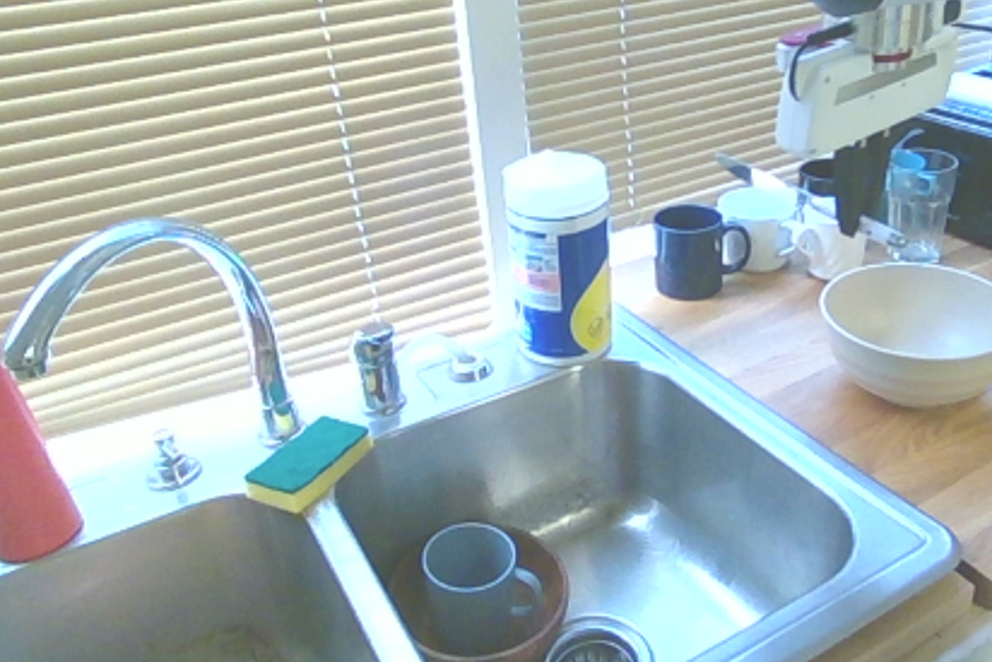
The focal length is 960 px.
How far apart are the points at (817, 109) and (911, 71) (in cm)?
12.2
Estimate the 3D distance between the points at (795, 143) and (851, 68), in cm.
7.2
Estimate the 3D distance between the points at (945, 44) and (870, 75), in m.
0.094
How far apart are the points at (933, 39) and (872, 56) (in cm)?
6.5
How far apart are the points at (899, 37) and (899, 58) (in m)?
0.028
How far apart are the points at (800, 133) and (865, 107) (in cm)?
7.5
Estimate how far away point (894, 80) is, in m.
0.781
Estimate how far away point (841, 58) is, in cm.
72.8
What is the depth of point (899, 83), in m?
0.786
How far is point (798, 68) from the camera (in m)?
0.721
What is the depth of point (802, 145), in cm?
73.4
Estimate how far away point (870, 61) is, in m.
0.749
